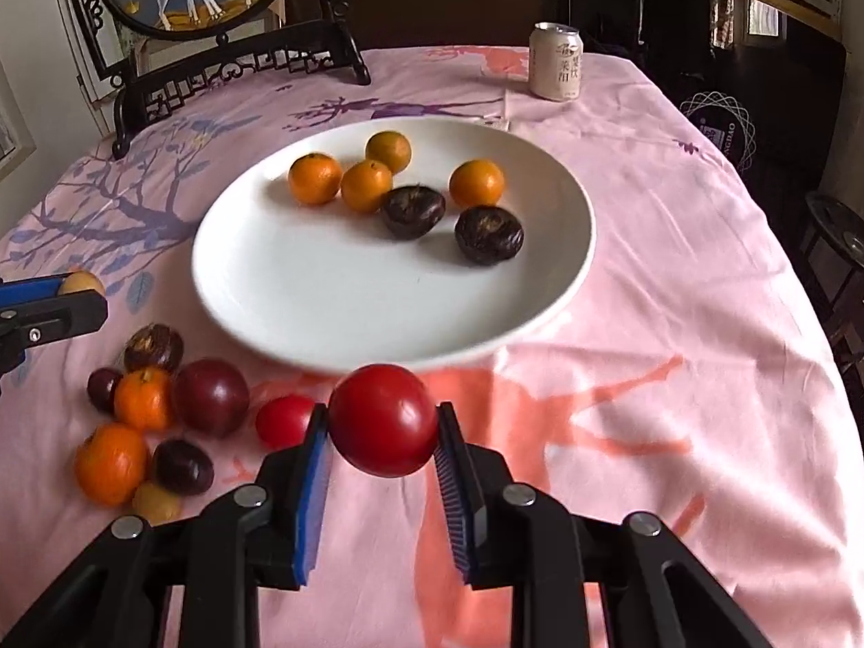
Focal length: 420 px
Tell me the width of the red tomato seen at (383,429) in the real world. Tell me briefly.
Probably around 1.1 in.
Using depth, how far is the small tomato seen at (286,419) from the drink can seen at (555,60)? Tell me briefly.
Straight line: 18.0 in.
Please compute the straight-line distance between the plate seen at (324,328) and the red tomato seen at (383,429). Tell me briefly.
It's about 5.2 in.
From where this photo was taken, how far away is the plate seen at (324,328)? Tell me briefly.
That's 9.1 in.
